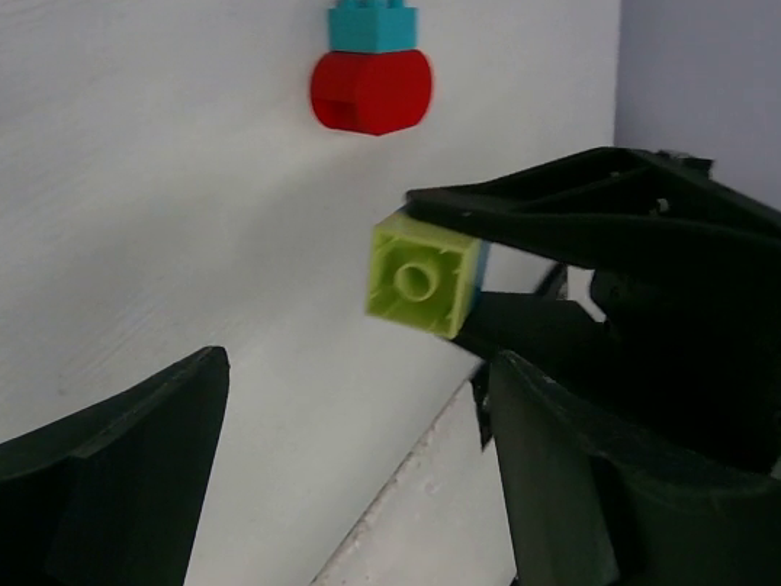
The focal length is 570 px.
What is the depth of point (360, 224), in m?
0.34
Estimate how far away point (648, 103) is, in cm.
65.3
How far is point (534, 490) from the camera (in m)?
0.10
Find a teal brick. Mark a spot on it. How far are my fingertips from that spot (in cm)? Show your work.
Where the fingertips would meet: at (355, 360), depth ~ 14.9 cm
Teal brick: at (372, 25), depth ~ 25.8 cm
Ahead = object depth - fingertip depth = 25.8 - 14.9 = 10.9 cm
Right of the fingertips ~ 0.4 cm
Down from the fingertips ~ -14.1 cm
Total distance = sqrt(ahead**2 + right**2 + down**2) = sqrt(10.9**2 + 0.4**2 + (-14.1)**2) = 17.8 cm
